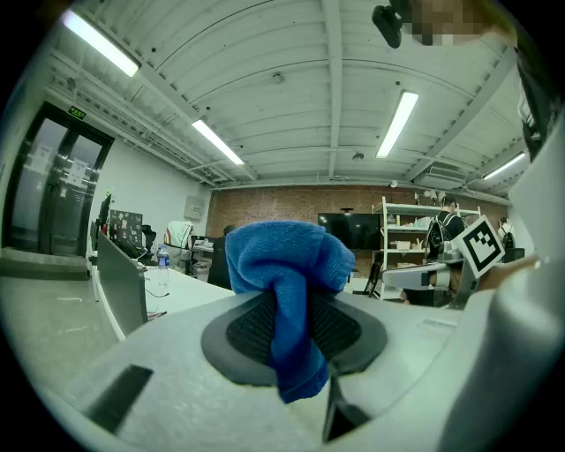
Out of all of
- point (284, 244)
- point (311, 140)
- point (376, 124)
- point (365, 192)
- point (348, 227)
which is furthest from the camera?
point (365, 192)

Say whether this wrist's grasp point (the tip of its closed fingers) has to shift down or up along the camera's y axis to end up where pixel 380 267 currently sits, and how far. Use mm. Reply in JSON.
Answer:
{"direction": "down", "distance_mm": 760}

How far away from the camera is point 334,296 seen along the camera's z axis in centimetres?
8.0

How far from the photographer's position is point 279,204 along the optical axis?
132.49 inches

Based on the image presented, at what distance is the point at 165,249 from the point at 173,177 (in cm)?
338.1

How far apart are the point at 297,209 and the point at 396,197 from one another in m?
2.513

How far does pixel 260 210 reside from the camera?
344.4cm

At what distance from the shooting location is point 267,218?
3363mm

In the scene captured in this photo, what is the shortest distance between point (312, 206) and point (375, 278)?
2.107 metres

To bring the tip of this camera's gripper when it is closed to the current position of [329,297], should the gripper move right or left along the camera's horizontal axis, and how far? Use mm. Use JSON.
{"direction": "right", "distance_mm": 21}

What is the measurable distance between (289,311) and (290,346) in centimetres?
3.3

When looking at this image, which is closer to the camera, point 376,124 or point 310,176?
point 376,124

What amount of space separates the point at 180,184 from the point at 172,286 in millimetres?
3555

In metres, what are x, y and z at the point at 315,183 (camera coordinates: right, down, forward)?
(0.713, -0.991, 3.102)

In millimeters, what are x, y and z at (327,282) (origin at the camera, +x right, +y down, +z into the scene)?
(30, 41, 88)

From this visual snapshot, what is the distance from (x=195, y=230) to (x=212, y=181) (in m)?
1.557

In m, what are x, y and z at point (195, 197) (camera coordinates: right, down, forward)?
(-2.650, -0.794, 3.454)

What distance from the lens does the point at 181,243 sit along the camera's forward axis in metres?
1.633

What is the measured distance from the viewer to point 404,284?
144mm

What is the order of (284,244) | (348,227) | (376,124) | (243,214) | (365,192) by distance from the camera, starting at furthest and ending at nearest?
(243,214) → (365,192) → (348,227) → (376,124) → (284,244)

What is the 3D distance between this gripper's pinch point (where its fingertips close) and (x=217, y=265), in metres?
1.296

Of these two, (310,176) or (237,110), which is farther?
(310,176)

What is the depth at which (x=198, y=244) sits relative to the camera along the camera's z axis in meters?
3.145

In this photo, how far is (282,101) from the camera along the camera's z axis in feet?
4.701

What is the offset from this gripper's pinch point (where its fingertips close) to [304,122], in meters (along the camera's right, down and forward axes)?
(0.274, -1.640, 1.663)

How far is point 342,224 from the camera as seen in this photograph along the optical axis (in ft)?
8.420

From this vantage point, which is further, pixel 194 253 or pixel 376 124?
pixel 194 253
